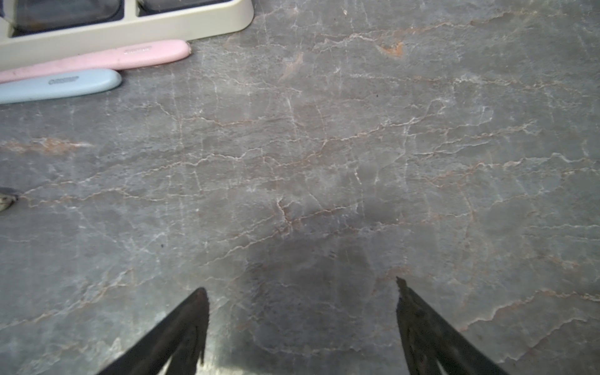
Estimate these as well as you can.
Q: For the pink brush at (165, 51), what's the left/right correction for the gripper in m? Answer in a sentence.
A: My estimate is 0.095 metres left.
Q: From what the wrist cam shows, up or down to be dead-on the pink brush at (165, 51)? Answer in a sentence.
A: Go up to aim at the pink brush at (165, 51).
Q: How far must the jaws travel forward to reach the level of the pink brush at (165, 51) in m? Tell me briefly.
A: 0.104 metres more.
